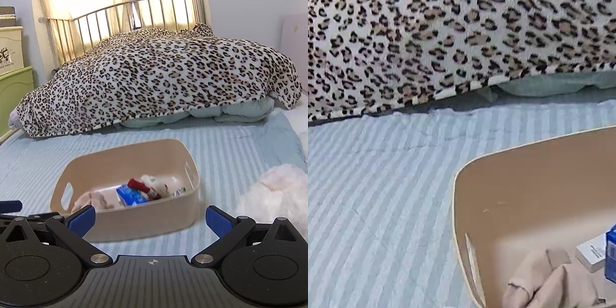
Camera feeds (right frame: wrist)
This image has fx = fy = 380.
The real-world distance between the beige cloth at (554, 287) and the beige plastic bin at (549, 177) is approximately 0.14 meters.
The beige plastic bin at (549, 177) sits 0.40 meters from the camera.
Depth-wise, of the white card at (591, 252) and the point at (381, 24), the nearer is the white card at (591, 252).
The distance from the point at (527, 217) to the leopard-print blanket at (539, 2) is 0.37 meters.
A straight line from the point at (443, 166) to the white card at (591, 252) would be 0.27 meters long.
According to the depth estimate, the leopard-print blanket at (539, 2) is 0.60 meters from the camera.
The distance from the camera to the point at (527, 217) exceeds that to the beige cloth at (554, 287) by 0.13 meters.
